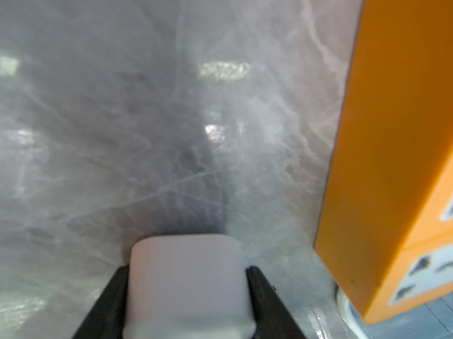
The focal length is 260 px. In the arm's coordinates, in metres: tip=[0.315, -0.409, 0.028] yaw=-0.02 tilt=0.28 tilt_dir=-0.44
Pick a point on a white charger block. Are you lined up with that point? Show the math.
White charger block: pixel (189, 328)
Going straight down, the gripper lands at: (190, 280)
Offset right in the picture ≈ -0.005 m
Offset up in the picture ≈ 0.011 m (measured in the arm's xy plane; from this camera angle, the point appears below the landing spot)
Picture right, in the arm's axes = (cos(yaw), sin(yaw)) = (cos(-0.02), sin(-0.02)) = (1.000, -0.020)
Picture up, in the arm's axes = (-sin(yaw), cos(yaw)) = (0.020, 1.000)
Move = offset right × picture right + offset up × picture up = -0.005 × (1.000, -0.020) + 0.011 × (0.020, 1.000) = (-0.005, 0.011) m
Goal = tip + move = (0.315, -0.409) + (-0.005, 0.011) = (0.310, -0.398) m
Distance to move = √((-0.005)² + 0.011²) = 0.012 m
Lined up (within 0.02 m)? 0.012 < 0.02, so yes
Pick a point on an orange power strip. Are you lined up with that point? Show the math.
Orange power strip: pixel (451, 148)
Going straight down, the gripper lands at: (190, 280)
Offset right in the picture ≈ 0.050 m
Offset up in the picture ≈ 0.063 m
Picture right, in the arm's axes = (cos(yaw), sin(yaw)) = (cos(-0.02), sin(-0.02)) = (1.000, -0.020)
Picture up, in the arm's axes = (-sin(yaw), cos(yaw)) = (0.020, 1.000)
Move = offset right × picture right + offset up × picture up = 0.050 × (1.000, -0.020) + 0.063 × (0.020, 1.000) = (0.051, 0.062) m
Goal = tip + move = (0.315, -0.409) + (0.051, 0.062) = (0.366, -0.347) m
Distance to move = √(0.051² + 0.062²) = 0.080 m
Lined up (within 0.02 m)? 0.080 ≥ 0.02, so no
